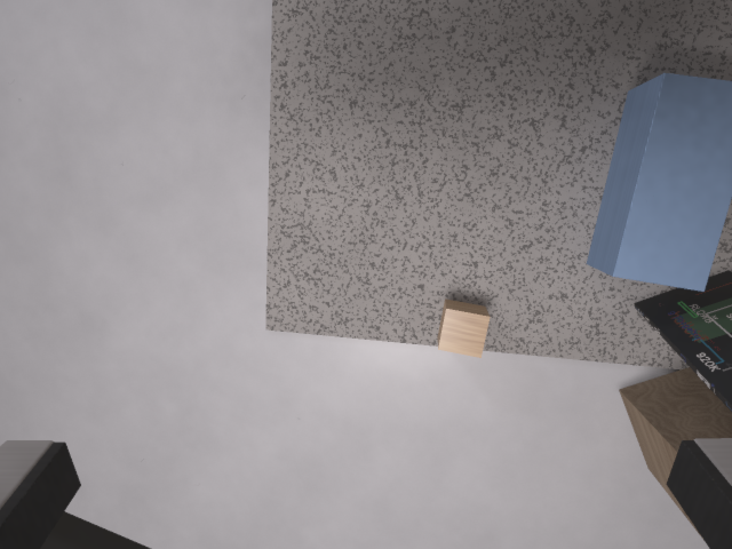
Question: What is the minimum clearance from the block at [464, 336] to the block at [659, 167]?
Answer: about 3 in

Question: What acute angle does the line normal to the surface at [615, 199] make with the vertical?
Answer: about 90 degrees

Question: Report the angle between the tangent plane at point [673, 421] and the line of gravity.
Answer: about 0 degrees

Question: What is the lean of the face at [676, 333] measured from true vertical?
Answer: about 20 degrees

